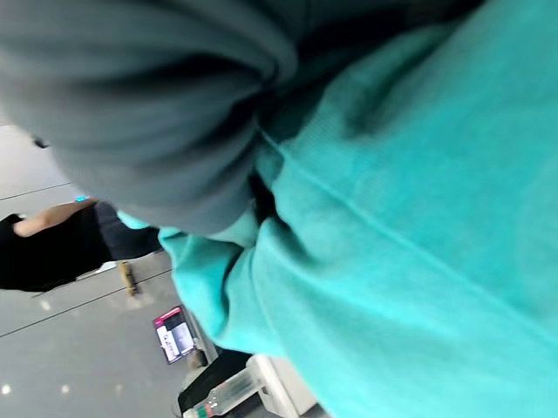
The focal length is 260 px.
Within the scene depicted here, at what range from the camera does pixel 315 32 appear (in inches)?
2.77

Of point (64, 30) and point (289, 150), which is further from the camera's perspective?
point (289, 150)

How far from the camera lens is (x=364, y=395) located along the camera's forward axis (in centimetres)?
7.4

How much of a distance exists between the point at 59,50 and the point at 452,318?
89 millimetres

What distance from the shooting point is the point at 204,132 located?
66 millimetres

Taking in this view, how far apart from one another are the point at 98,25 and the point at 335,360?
9.3cm

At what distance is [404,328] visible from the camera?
6.3cm

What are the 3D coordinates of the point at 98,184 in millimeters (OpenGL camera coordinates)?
(-48, 10, -74)

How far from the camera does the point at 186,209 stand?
3.39 inches

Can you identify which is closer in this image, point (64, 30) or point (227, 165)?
point (64, 30)

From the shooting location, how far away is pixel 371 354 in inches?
2.70

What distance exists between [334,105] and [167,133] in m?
0.039

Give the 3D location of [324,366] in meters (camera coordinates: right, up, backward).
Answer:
(0.016, -0.045, -0.081)

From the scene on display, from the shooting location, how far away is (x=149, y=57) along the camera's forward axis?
49 millimetres

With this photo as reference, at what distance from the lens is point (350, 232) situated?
0.205ft

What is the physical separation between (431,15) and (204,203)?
0.263 feet

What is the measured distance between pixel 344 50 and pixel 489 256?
0.061m

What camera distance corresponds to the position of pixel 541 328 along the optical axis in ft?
0.154

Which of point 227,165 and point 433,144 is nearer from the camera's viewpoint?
point 433,144

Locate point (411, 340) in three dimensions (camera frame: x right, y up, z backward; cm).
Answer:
(3.3, -2.9, -6.2)
